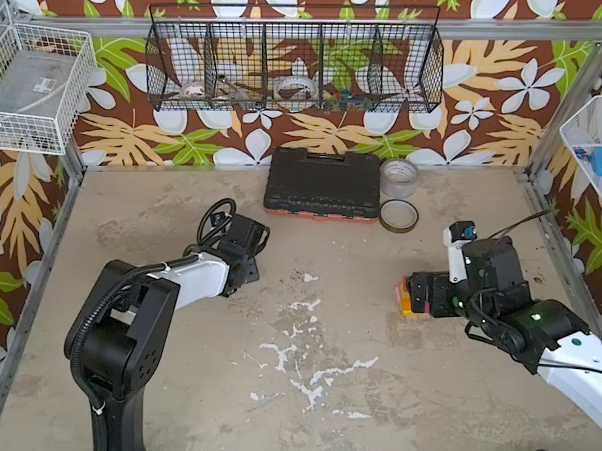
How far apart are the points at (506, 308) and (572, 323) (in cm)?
7.5
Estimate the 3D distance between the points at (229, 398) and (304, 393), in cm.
13.7
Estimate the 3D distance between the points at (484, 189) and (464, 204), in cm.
10.0
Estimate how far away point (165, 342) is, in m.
0.566
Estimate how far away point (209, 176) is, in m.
1.222
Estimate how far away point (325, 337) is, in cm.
94.3
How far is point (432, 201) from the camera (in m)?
1.160
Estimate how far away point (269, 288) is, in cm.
101.0
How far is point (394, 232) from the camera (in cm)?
110.5
